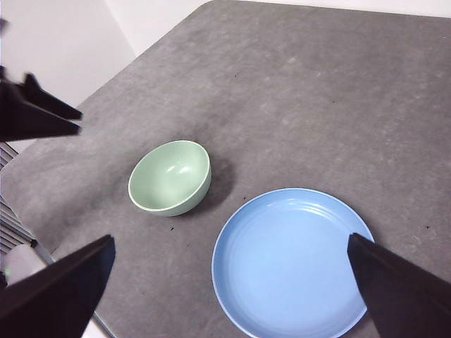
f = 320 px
the blue plate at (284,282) up/down offset (gripper frame):
Down 20.0 cm.
forward reach from the fingertips to the green bowl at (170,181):
40.8 cm.
the blue plate distance from viewpoint:
39.1 cm.
the green bowl L/R of the gripper:
Left.
